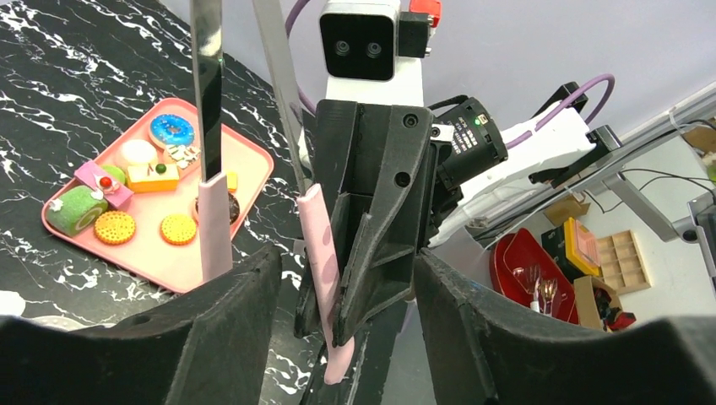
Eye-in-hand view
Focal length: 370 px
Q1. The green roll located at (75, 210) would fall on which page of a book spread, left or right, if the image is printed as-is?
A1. left

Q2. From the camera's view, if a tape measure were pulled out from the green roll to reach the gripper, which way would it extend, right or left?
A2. right

